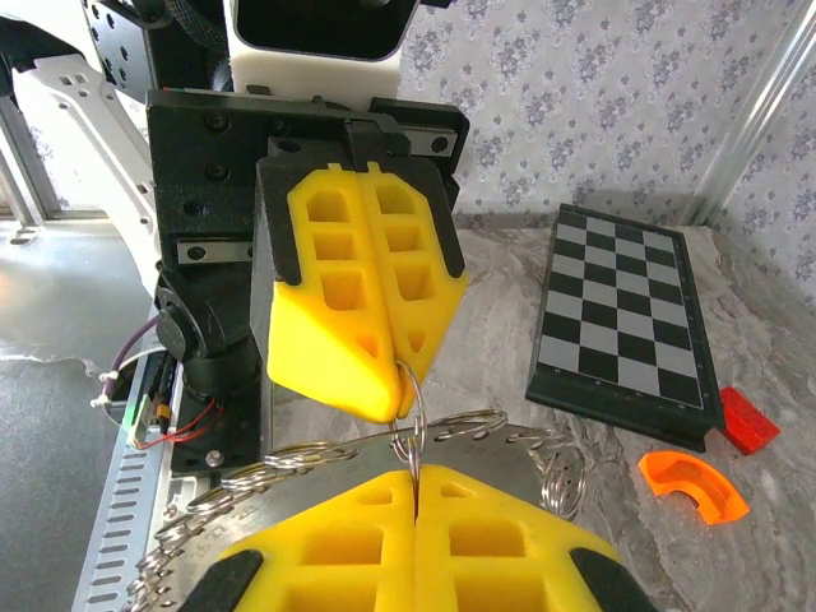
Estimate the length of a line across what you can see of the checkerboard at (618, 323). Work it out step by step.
Real size ≈ 18.2 cm
Edge pixels: (541, 304), (706, 345)
Apparent size = √((706 − 541)² + (345 − 304)²) = 170 px
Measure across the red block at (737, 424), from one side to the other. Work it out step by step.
Real size ≈ 3.9 cm
Edge pixels: (727, 436), (754, 407)
Apparent size = √((754 − 727)² + (436 − 407)²) = 40 px
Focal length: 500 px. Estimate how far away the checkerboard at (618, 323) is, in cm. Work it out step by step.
Distance = focal length × real size / apparent size = 500 × 18.2 / 170 = 53.5 cm
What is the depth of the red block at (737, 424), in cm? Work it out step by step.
Distance = focal length × real size / apparent size = 500 × 3.9 / 40 = 48.8 cm
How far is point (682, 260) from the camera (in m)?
0.66
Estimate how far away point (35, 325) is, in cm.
50.6
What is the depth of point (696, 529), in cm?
42.0
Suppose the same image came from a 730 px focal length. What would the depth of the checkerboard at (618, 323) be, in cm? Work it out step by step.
Distance = focal length × real size / apparent size = 730 × 18.2 / 170 = 78.2 cm
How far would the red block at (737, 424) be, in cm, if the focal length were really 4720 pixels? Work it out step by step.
Distance = focal length × real size / apparent size = 4720 × 3.9 / 40 = 460.2 cm
